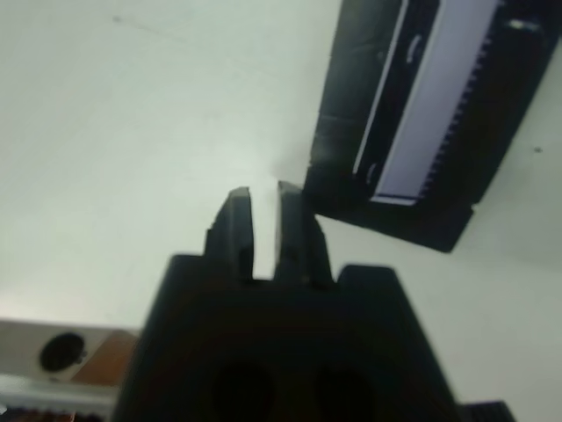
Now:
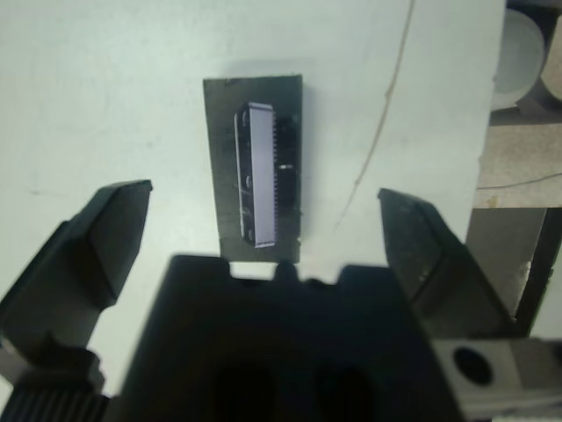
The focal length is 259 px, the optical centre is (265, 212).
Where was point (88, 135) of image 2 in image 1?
out of view
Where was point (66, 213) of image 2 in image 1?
[143, 56]
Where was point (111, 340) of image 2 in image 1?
[161, 260]
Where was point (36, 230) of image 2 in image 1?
[100, 80]
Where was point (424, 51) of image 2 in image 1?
out of view
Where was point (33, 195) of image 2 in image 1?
[106, 19]
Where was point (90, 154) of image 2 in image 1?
out of view
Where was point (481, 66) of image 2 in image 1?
out of view
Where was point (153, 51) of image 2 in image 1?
out of view
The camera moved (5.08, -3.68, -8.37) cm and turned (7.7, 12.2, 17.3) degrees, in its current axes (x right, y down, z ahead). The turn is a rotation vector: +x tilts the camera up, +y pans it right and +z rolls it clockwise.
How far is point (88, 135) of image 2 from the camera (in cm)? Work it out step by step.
Same point in image 1: out of view, so can't triangulate
Depth ≈ 18.1 cm
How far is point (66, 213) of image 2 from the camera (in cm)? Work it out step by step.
Same point in image 1: (143, 56)
Lens distortion: small
With the camera's turn undone = (143, 56) rotated by (-7.7, -12.2, -17.3) degrees = (37, 135)
Disparity in y = 135 - 213 = -78 px
Pixels from centre = 135 - 212 = -77 px
Depth = (focal length × move down - pixels from centre × move ahead) / disparity = (259 × (-3.68) - (-77) × (-8.37)) / (-78) = (-953.12 - 644.49) / (-78) = -1597.61 / (-78) = 20.5 cm
